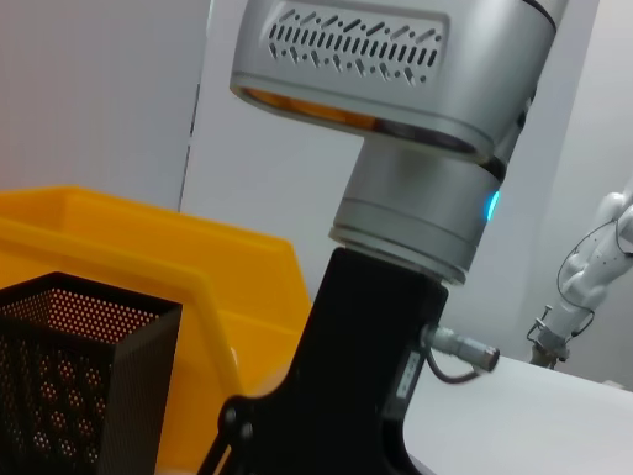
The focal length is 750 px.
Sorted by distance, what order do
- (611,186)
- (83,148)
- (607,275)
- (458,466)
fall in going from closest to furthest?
(458,466) < (83,148) < (607,275) < (611,186)

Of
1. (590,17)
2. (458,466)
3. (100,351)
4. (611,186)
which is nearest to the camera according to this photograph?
(100,351)

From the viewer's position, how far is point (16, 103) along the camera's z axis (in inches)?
22.22

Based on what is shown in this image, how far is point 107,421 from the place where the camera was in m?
0.314

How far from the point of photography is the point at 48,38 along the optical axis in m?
0.583

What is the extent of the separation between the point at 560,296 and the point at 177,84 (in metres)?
1.422

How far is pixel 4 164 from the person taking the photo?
56.6 centimetres

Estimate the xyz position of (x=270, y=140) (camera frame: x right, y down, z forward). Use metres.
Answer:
(-0.051, -0.110, 0.843)

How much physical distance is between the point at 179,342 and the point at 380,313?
0.175 meters

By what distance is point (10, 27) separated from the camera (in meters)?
0.541

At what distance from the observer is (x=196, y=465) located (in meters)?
0.427

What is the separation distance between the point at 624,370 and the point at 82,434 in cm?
252.6

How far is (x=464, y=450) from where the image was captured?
1.753 feet

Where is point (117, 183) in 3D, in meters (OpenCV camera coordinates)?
(-0.193, -0.053, 0.730)

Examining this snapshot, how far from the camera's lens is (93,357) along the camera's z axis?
12.10 inches

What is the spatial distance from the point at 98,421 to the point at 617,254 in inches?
68.90

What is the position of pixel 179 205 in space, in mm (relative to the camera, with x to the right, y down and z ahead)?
(-160, -38, 875)

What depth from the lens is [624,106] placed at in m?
2.334

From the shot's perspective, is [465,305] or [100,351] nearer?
[100,351]

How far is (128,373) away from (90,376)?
1.9 centimetres

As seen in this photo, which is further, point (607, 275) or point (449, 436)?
point (607, 275)

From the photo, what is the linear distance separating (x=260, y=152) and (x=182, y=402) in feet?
1.551
